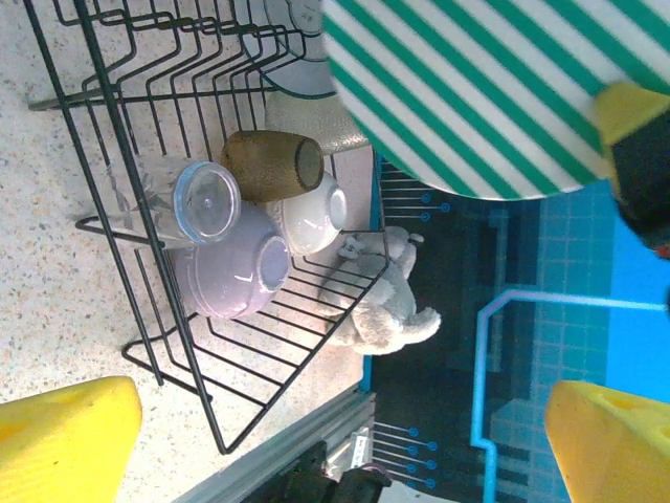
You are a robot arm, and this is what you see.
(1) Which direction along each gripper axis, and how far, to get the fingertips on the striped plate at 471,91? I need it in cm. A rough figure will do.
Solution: 8 right, 4 up, 22 forward
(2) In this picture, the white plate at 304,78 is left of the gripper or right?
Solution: left
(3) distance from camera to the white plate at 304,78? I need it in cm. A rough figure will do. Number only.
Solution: 42
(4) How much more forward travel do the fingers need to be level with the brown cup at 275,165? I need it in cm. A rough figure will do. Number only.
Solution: 30
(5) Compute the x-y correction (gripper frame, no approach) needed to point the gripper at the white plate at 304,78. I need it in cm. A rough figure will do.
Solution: 4 left, 4 up
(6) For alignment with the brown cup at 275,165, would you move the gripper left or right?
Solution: left
